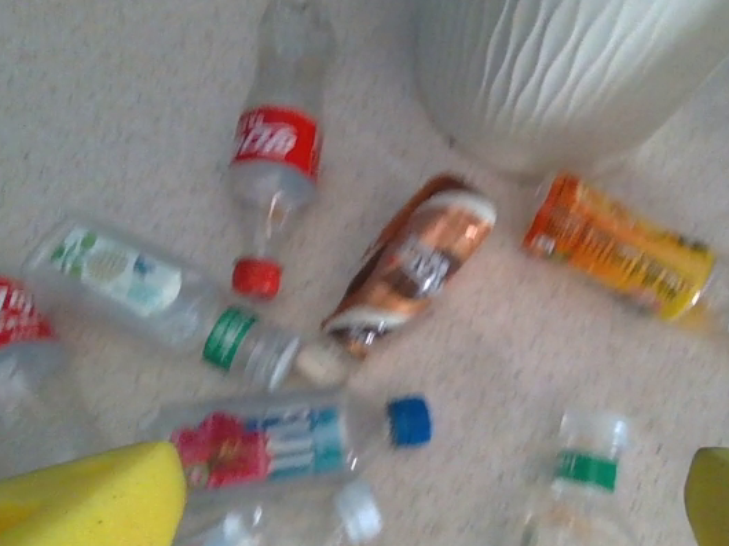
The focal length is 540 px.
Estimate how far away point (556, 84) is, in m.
0.330
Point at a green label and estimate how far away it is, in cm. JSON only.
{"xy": [234, 325], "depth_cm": 32.1}
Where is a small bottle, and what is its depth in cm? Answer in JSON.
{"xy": [90, 267], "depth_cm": 30.9}
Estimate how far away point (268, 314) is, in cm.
37.2
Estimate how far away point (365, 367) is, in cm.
36.6
